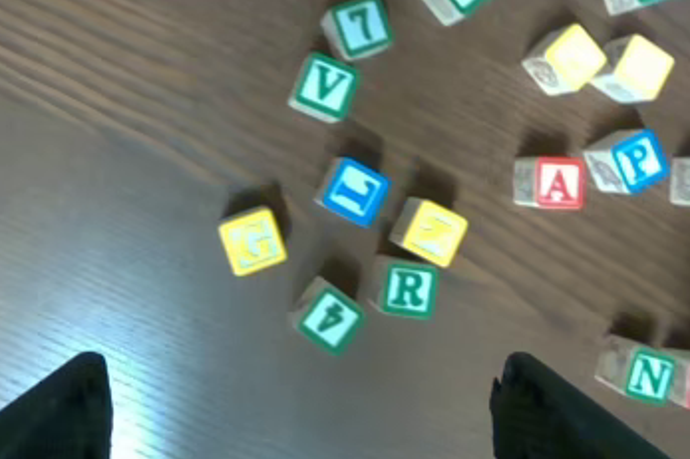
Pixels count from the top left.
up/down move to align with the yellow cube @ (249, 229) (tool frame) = Down 4.7 inches
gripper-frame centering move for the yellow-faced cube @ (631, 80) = Right 7.9 inches; down 2.1 inches
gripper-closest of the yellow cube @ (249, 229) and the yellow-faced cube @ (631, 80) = The yellow cube
